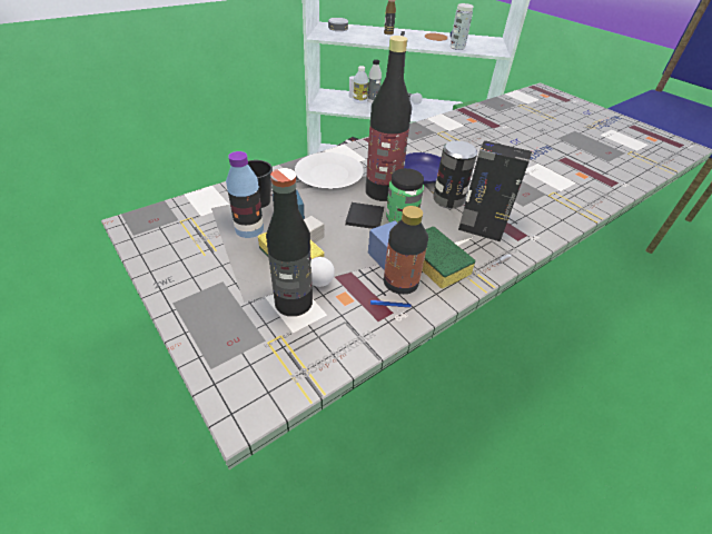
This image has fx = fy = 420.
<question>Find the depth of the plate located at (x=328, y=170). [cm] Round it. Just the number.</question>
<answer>96</answer>
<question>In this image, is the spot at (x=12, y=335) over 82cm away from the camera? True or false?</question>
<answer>true</answer>
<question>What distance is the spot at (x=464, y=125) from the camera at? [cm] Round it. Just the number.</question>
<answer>117</answer>
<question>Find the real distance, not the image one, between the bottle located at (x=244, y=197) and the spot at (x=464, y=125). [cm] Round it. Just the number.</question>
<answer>72</answer>
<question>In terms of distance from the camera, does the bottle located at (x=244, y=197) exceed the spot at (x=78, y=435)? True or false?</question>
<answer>false</answer>
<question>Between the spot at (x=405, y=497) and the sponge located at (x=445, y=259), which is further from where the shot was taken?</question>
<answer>spot at (x=405, y=497)</answer>
